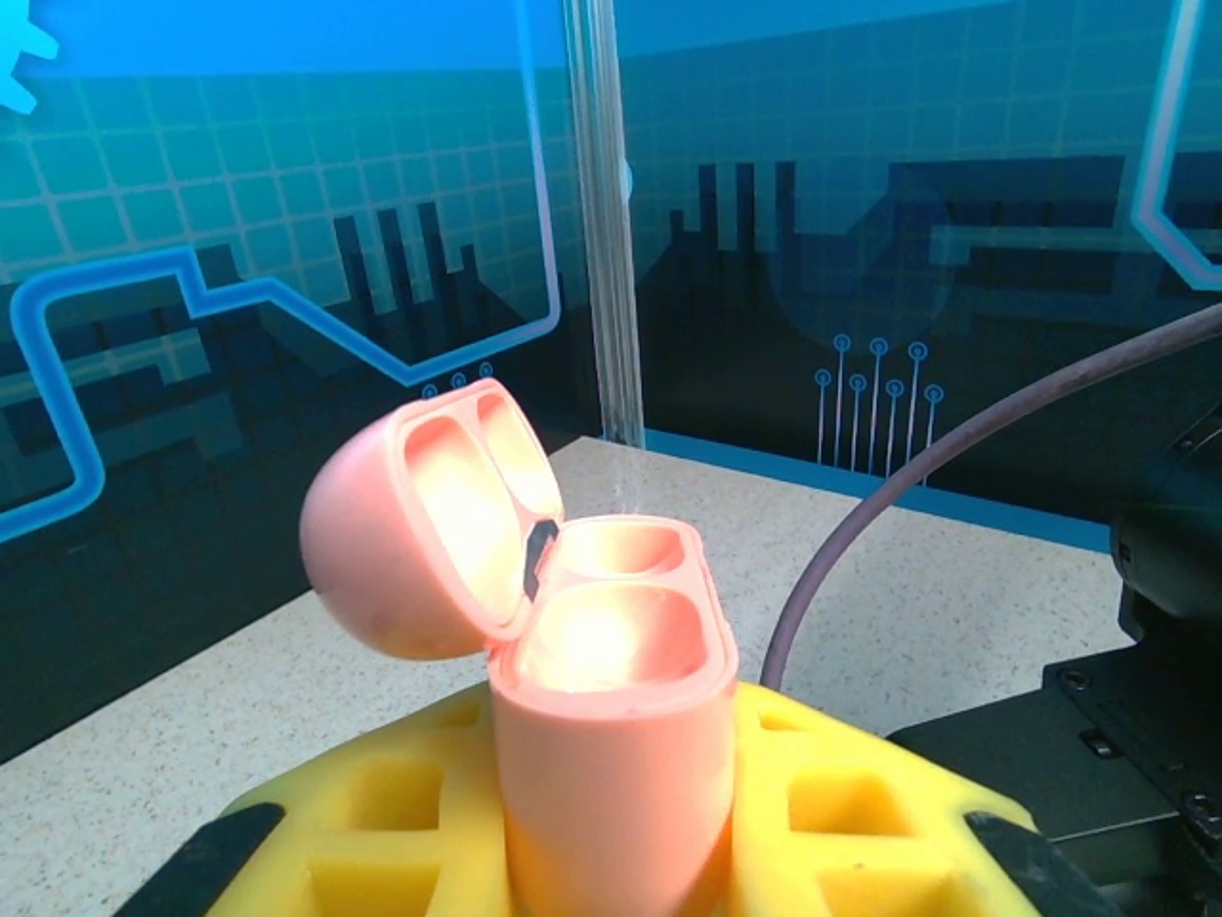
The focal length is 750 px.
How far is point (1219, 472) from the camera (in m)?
0.16
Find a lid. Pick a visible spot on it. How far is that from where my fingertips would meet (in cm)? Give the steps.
Where the fingertips would meet: pixel (620, 730), depth ≈ 9.3 cm
Lid: pixel (426, 514), depth ≈ 5.6 cm
Forward = object depth - fingertip depth = 5.6 - 9.3 = -3.7 cm
Right of the fingertips ≈ -1.5 cm
Down from the fingertips ≈ -3.0 cm
Distance = √(forward² + right² + down²) = √((-3.7)² + (-1.5)² + (-3.0)²) = 5.0 cm
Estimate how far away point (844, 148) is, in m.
0.66
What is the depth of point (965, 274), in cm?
63.8
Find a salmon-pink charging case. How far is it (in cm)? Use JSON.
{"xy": [443, 553], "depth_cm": 5.7}
